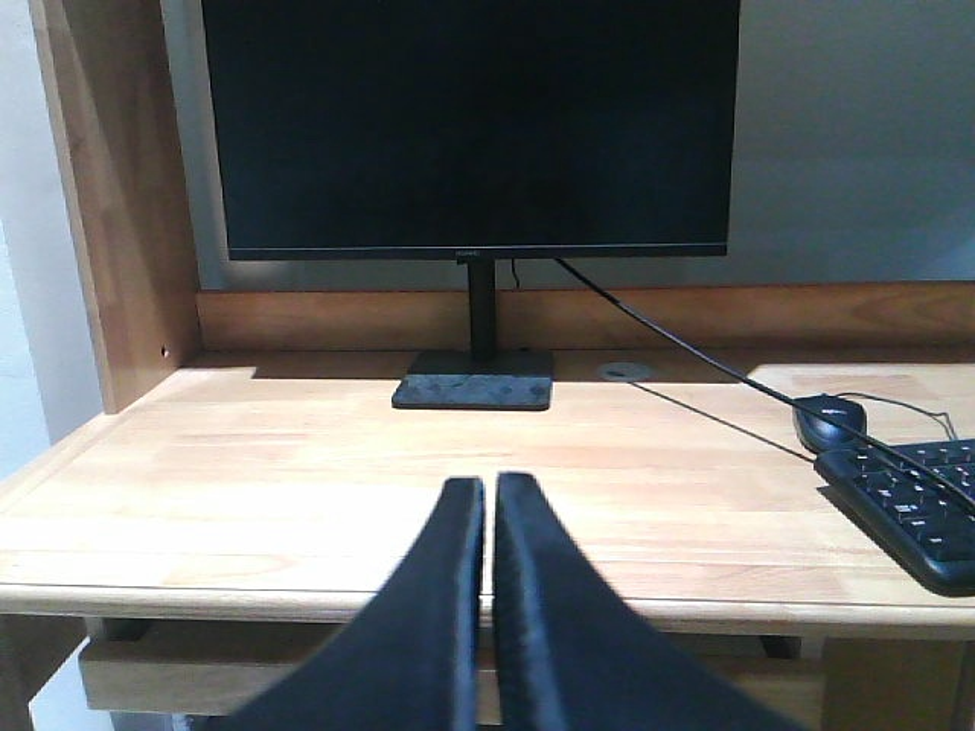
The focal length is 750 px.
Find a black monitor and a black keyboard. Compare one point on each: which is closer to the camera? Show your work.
Black monitor: at (473, 121), depth ≈ 78.4 cm
Black keyboard: at (914, 510), depth ≈ 53.6 cm
Comparison: 53.6 < 78.4
Closer to the camera: black keyboard
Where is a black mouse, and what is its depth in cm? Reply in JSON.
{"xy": [829, 419], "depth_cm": 67.2}
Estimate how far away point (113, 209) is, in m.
0.80
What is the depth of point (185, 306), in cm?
97.1
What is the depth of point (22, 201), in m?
0.77
